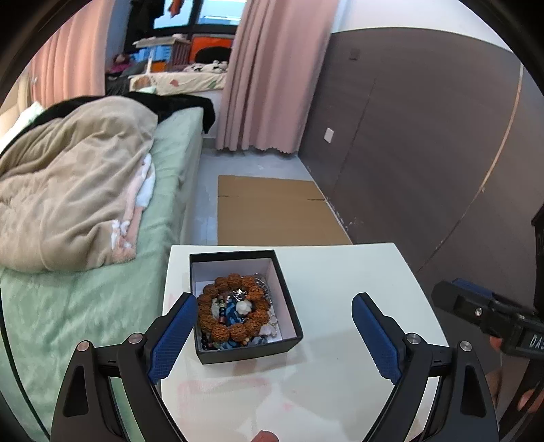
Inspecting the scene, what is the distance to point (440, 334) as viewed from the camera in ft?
0.841

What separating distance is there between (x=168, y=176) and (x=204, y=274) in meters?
0.327

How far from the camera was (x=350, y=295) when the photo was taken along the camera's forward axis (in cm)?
30.1

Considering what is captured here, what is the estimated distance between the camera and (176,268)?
10.73 inches

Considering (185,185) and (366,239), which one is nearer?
(185,185)

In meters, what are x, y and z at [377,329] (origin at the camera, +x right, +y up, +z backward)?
(0.045, -0.040, -0.076)

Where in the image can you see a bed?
(85,306)

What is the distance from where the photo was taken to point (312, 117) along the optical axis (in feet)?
4.741

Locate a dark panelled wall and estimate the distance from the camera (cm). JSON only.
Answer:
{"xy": [425, 153], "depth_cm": 59.3}

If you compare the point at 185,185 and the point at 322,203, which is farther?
the point at 322,203

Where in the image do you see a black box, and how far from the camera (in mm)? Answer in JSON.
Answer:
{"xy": [248, 352], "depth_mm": 182}

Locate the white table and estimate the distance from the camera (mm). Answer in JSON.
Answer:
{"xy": [343, 272], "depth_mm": 332}

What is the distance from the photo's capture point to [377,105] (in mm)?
794

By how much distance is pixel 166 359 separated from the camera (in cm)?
6.7

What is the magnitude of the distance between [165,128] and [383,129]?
0.956 metres

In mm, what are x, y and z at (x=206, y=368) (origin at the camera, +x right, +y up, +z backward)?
(-74, -145, -190)

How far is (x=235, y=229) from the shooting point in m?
0.988

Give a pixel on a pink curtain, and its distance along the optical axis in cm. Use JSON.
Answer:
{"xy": [269, 75], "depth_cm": 115.8}

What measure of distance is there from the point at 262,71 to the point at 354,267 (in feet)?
4.737

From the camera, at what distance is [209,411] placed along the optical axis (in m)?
0.154

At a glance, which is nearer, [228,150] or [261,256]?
[261,256]

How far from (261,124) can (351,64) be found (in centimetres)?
80.7

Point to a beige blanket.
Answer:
(68,190)
